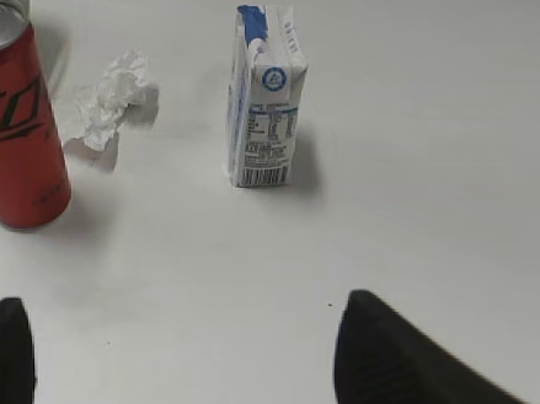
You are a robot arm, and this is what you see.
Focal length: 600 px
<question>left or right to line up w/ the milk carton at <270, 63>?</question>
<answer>right</answer>
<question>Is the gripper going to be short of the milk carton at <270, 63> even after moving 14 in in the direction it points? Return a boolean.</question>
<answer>False</answer>
